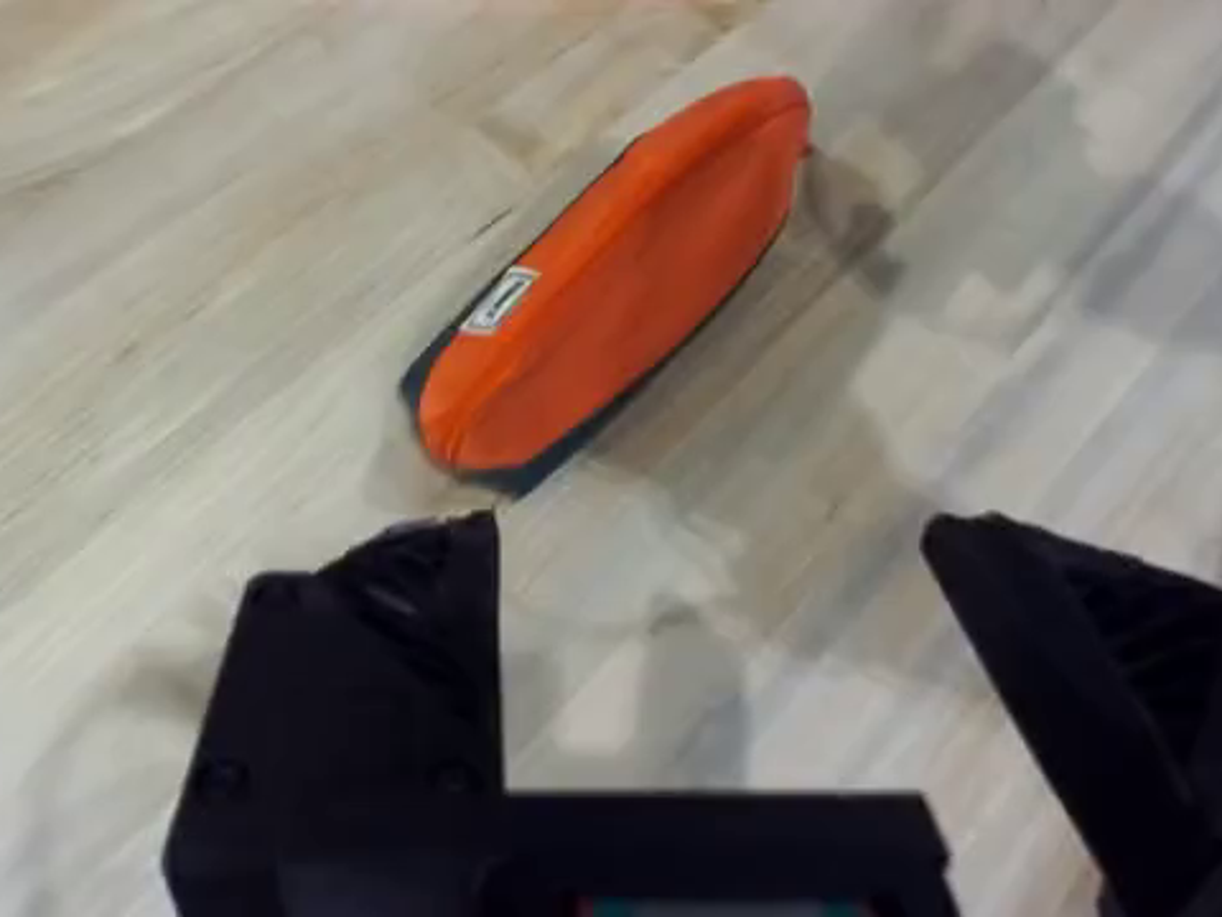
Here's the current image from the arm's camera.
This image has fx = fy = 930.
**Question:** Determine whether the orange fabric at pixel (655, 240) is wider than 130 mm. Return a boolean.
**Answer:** false

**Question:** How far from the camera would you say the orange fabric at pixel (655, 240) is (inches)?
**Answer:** Roughly 14.5 in from the viewpoint.

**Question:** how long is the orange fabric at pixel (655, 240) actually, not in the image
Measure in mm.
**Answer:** Looks like 223 mm.

